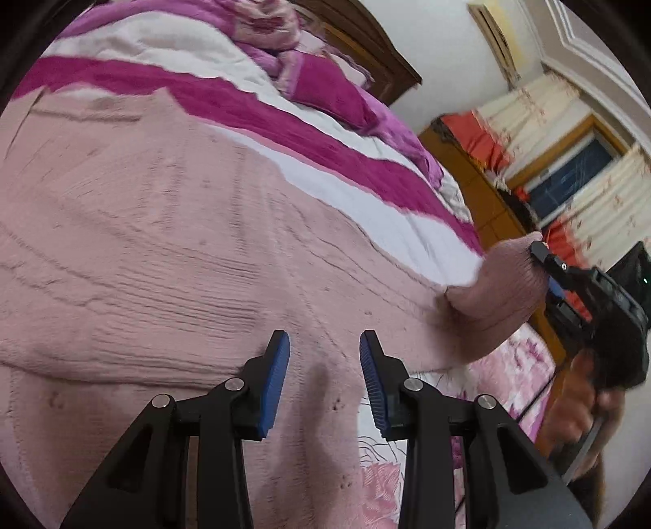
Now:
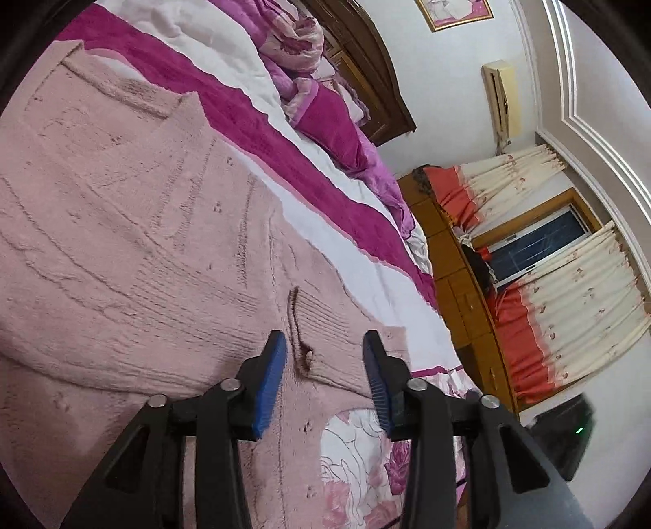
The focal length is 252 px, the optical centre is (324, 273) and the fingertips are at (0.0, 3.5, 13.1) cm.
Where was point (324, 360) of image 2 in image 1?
[355, 323]
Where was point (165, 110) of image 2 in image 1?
[137, 112]
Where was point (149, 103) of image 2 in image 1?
[120, 111]
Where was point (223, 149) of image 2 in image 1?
[204, 130]
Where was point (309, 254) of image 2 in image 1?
[321, 213]
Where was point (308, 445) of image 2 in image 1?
[340, 426]
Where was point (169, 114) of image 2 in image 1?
[141, 115]
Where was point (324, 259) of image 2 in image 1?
[342, 215]
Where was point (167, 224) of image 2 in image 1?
[150, 211]
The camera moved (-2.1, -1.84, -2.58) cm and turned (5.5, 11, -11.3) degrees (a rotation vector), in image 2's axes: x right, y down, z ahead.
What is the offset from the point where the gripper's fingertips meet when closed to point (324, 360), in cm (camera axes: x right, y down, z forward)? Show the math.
Same point in image 1: (355, 323)
Lens distortion: small
Corrected for the turn = (355, 323) rotated by (-5.5, -11, 11.3) degrees = (294, 349)
Parallax in x = 294 - 324 = -30 px
Pixels from centre = 294 - 324 = -30 px
Depth = (focal length · move right - pixels from centre · move ahead) / parallax = (252 · (-2.1) - (-30) · (-2.58)) / (-30) = (-529.2 - 77.4) / (-30) = -606.6 / (-30) = 20.2 cm
Right of the camera ≈ 0.0 cm
Down from the camera ≈ 7.3 cm
From the fingertips = (right, down, depth) - fingertips = (0.0, 7.3, 20.2) - (0.0, 3.5, 13.1) = (0.0, 3.8, 7.1) cm
Between the fingers? no
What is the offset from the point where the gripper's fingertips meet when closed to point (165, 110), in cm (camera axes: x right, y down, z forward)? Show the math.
Same point in image 1: (137, 112)
Lens distortion: too large to triangulate
Depth by eye ≈ 14.0 cm
Right of the camera ≈ -12.9 cm
Down from the camera ≈ -13.2 cm
From the fingertips = (right, down, depth) - fingertips = (-12.9, -13.2, 14.0) - (0.0, 3.5, 13.1) = (-12.9, -16.7, 0.9) cm
Between the fingers? no
